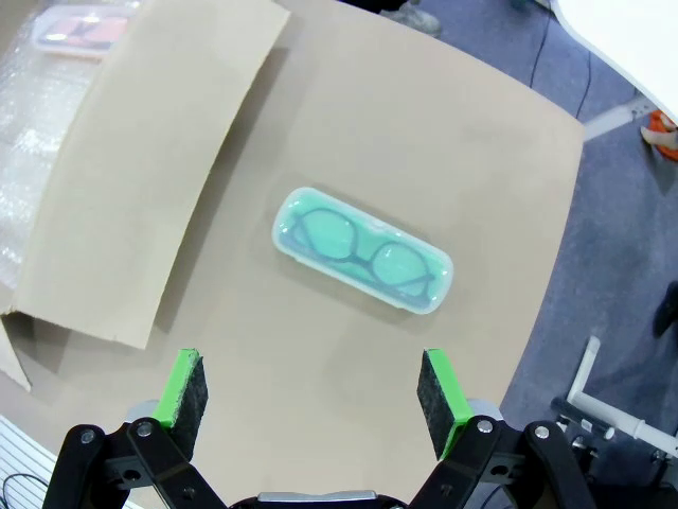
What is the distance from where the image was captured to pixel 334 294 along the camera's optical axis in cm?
34.8

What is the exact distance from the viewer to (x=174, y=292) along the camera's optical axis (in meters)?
0.337

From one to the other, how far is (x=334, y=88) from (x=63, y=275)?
29.8 centimetres

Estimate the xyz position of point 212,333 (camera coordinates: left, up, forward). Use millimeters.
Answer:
(118, -66, 340)

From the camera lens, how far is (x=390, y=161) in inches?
13.88

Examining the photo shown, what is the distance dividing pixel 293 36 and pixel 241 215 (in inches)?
7.66

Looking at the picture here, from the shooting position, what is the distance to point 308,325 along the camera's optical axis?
0.346m

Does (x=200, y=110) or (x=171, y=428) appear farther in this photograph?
(x=200, y=110)

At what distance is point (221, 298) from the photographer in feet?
1.118

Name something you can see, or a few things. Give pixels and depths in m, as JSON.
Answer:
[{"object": "green case", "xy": [362, 264], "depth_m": 0.328}]

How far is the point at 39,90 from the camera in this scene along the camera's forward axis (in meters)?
0.315

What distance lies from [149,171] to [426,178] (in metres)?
0.248

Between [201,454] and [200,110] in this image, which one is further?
[201,454]

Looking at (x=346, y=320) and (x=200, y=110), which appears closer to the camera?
(x=200, y=110)

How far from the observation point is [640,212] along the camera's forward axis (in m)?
1.307

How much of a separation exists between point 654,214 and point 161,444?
1939mm

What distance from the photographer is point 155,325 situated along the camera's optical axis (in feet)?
1.102

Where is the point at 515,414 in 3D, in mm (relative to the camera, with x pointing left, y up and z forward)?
(-655, -566, 1251)
